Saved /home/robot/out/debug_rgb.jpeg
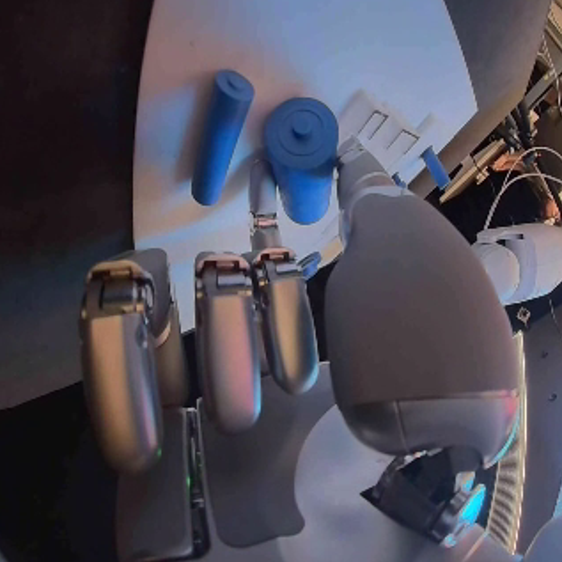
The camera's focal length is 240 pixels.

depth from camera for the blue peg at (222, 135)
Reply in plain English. Roughly 7.7 cm.
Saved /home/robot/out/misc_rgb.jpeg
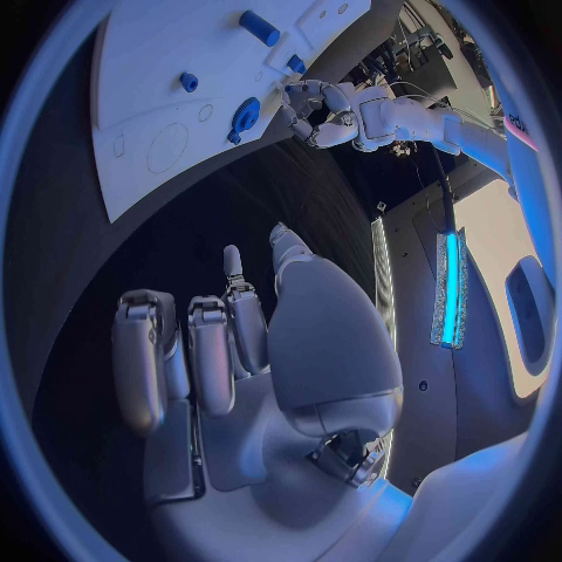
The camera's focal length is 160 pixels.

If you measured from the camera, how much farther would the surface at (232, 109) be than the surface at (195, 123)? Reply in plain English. Around 4.2 cm deeper.
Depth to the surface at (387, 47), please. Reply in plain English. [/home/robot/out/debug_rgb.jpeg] Maybe 8.8 cm.
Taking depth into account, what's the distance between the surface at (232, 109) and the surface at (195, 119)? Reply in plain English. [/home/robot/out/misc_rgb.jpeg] Roughly 8.4 cm.
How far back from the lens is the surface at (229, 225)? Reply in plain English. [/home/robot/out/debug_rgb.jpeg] Close to 16.2 cm.
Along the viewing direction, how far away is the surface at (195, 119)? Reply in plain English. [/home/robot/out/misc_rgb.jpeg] I'd say 17.5 cm.
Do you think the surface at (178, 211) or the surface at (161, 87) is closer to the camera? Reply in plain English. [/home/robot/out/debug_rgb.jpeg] The surface at (161, 87) is nearer.
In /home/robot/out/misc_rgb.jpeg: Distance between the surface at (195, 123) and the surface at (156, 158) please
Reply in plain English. Close to 7.4 cm.
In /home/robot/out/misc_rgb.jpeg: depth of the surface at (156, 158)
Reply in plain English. It's 16.2 cm away.
